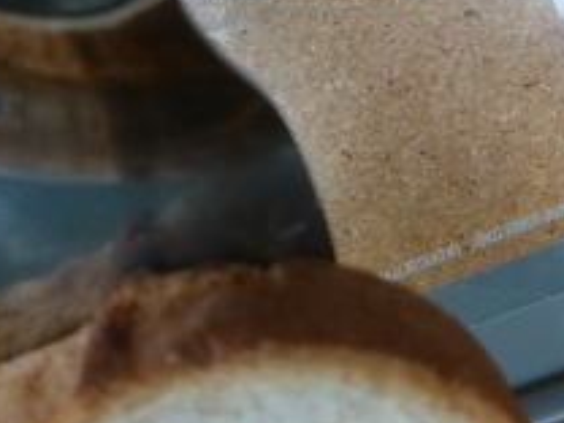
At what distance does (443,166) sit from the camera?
231mm

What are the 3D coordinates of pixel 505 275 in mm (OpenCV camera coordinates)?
(44, 12, 167)

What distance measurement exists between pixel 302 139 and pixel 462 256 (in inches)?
3.04

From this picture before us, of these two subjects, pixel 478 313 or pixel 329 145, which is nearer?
pixel 478 313

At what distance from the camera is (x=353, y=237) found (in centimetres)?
23.6

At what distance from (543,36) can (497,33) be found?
12 mm

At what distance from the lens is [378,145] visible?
232mm

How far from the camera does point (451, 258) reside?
170 mm

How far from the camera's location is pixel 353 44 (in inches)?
9.04

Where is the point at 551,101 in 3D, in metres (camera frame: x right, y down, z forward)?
(0.072, -0.030, 0.227)

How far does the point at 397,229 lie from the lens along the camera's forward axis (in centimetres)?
23.5

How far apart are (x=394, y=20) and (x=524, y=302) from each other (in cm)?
9.5

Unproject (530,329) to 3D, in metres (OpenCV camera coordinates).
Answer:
(0.047, 0.022, 0.164)

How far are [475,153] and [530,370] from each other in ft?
0.268

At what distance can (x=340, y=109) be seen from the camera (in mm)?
232

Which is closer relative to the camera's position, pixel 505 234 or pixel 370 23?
pixel 505 234

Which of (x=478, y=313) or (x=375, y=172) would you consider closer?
(x=478, y=313)

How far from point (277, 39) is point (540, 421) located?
0.125m

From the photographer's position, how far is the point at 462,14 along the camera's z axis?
0.226 m

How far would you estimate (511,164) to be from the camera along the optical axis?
0.753 feet

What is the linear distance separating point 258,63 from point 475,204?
0.072 m
